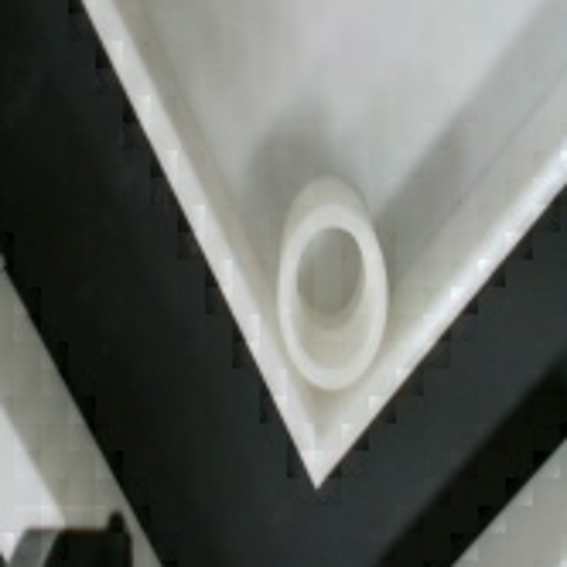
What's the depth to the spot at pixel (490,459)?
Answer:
7.5 in.
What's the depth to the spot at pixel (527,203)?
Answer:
5.6 in.
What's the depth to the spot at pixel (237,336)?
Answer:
7.4 in.
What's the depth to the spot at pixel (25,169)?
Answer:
7.0 in.
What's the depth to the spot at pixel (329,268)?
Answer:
6.8 in.
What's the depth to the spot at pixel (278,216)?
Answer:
6.8 in.
